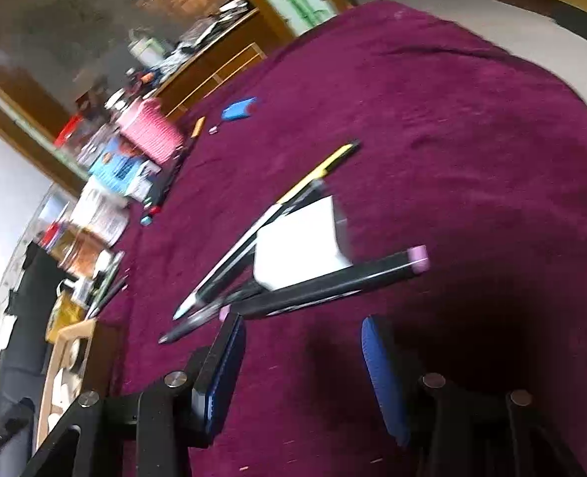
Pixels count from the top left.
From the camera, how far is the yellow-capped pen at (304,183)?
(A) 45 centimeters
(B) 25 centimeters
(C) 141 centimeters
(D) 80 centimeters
(B)
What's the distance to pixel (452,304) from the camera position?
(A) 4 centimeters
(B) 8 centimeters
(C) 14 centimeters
(C)
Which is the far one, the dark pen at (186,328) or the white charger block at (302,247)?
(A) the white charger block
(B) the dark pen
(B)
